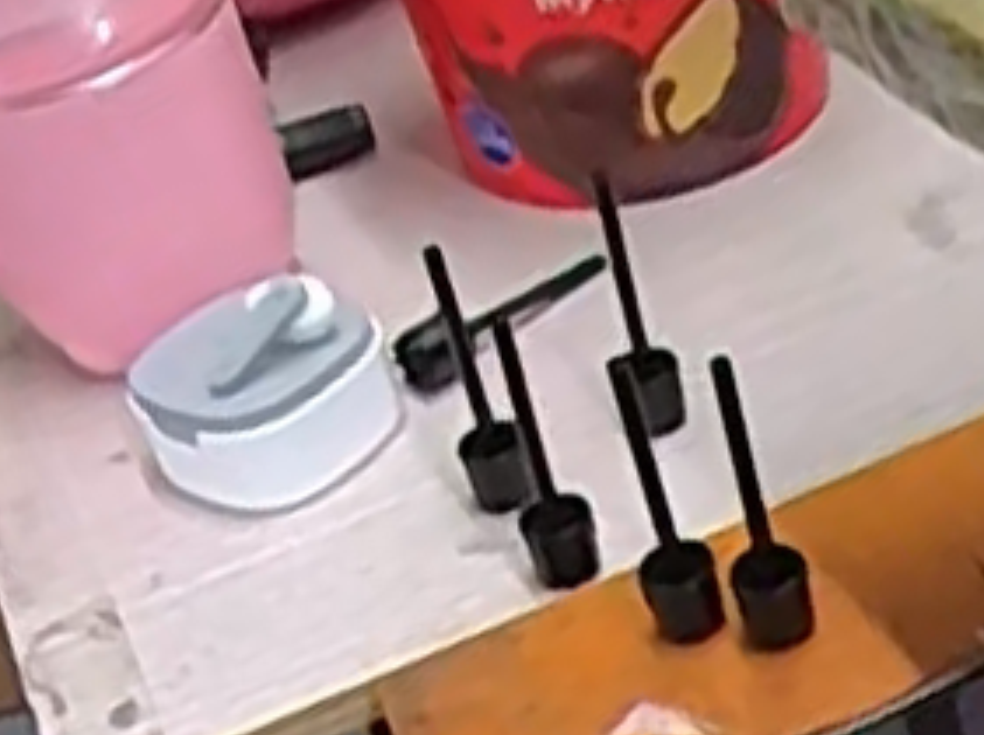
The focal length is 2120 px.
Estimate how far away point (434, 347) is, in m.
0.512
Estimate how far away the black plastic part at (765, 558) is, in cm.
39.5
